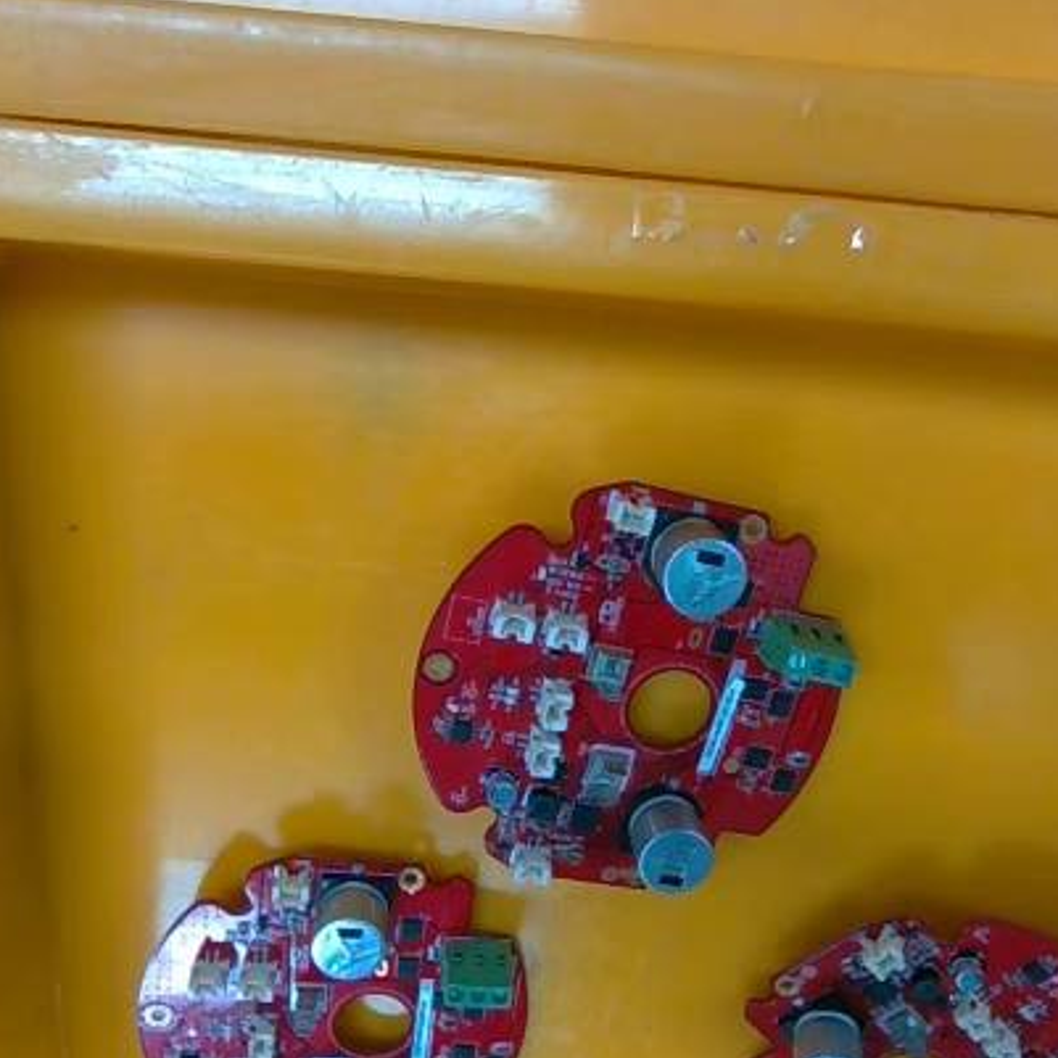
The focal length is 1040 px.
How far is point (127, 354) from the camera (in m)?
0.208
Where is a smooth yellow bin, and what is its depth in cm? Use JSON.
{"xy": [937, 204], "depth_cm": 13.8}
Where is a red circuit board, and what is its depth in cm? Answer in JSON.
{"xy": [265, 977], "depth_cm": 23.6}
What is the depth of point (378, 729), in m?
0.233
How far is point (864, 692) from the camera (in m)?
0.228
